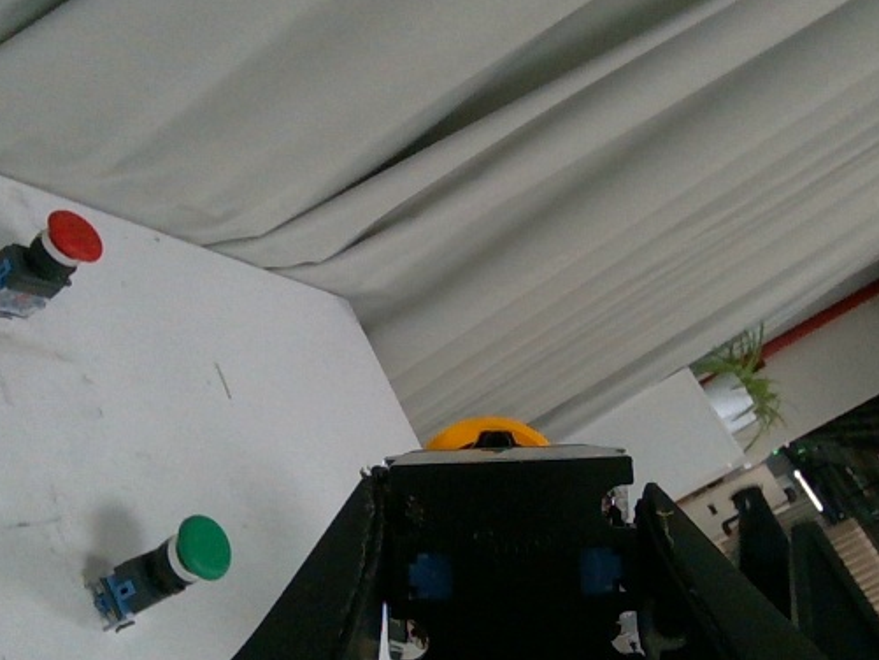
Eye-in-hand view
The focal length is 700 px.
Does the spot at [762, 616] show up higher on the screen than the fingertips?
no
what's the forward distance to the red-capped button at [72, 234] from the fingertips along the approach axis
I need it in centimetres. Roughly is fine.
33 centimetres
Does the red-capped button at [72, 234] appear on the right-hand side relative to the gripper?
no
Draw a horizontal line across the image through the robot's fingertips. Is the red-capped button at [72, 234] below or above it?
above
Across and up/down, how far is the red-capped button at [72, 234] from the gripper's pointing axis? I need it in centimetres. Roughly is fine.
23 centimetres left, then 9 centimetres down
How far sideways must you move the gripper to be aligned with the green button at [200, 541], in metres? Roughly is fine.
0.14 metres left
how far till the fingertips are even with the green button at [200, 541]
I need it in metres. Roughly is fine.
0.20 metres
